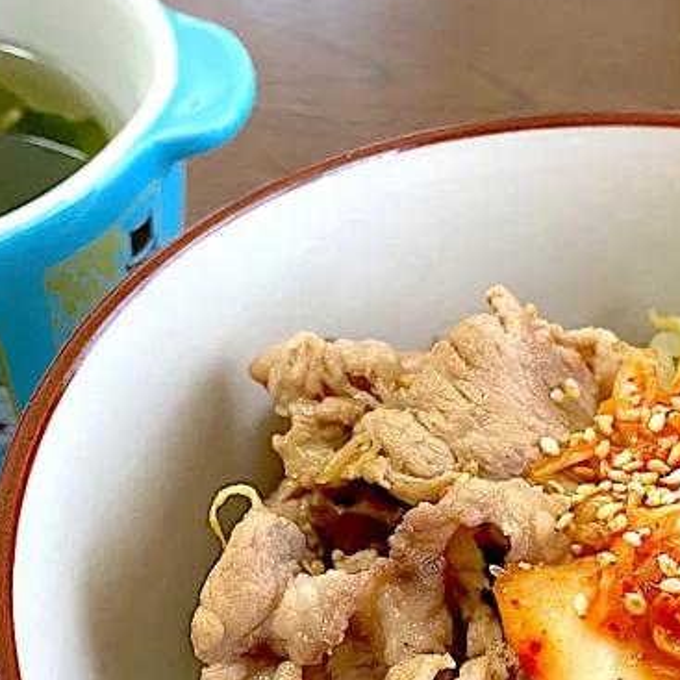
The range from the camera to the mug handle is 29.9 centimetres.
